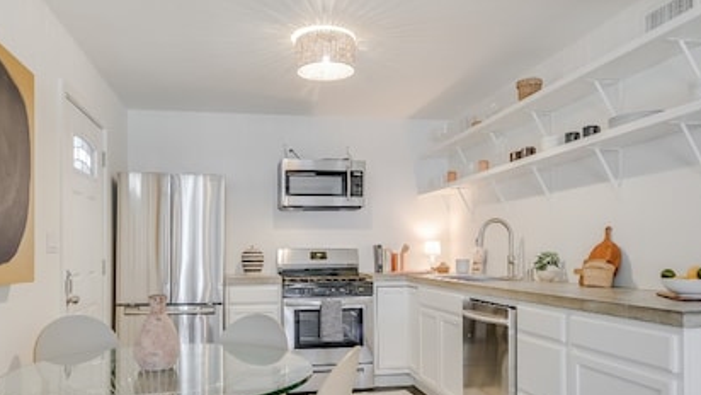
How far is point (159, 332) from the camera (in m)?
2.035
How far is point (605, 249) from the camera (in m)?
3.059
